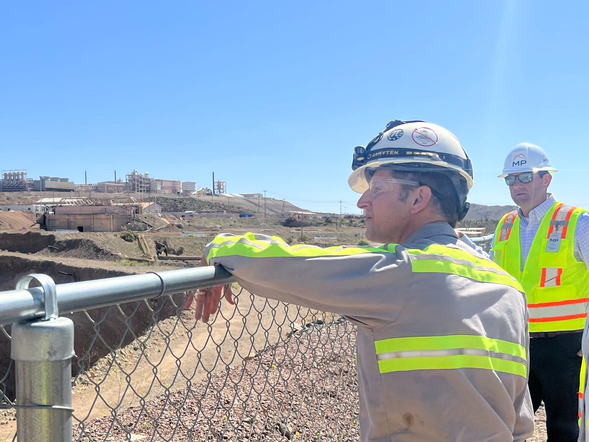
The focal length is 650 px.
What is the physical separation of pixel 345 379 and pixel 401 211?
3.94 m

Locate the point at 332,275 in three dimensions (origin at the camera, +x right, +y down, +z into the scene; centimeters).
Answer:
(10, 15, 173)

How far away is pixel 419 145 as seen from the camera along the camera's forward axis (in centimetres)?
204

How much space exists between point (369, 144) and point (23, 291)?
125cm

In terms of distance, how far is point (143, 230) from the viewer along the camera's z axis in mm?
38261

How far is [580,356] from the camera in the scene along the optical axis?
3.93m

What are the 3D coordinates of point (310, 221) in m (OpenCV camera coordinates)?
(1.50, 0.10, 61.59)

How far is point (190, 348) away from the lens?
14.3 meters

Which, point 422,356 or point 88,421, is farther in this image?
point 88,421

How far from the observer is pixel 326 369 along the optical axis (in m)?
3.73

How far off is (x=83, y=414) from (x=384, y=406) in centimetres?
856

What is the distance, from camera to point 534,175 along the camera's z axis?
4.34 metres

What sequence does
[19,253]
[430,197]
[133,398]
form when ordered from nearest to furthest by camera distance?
[430,197]
[133,398]
[19,253]

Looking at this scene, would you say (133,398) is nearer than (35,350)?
No

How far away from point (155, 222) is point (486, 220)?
98.6ft

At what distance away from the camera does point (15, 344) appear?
50.0 inches

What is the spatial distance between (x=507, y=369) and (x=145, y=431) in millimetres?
3549

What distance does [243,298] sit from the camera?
18.9 metres

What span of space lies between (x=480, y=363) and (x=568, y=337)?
248 cm

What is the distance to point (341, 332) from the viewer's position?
767 centimetres

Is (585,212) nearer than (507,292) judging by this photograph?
No

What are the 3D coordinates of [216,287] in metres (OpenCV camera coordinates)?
(-0.27, 0.23, 2.18)

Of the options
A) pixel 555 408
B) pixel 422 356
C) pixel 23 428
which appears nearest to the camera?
pixel 23 428
